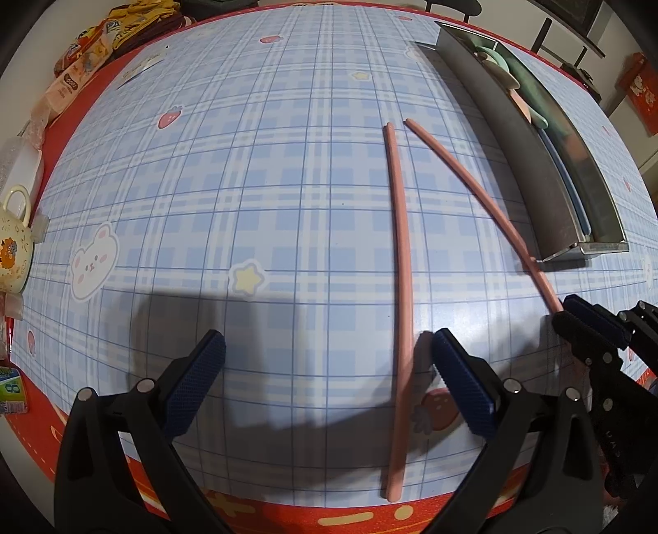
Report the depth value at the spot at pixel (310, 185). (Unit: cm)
13.7 cm
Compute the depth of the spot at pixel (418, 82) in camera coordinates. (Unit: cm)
17.2 cm
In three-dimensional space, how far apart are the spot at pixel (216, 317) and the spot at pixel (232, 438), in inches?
2.5 in
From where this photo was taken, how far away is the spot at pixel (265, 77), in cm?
17.4 cm
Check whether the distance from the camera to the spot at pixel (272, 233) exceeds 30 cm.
no
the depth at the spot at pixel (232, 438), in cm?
9.8 cm
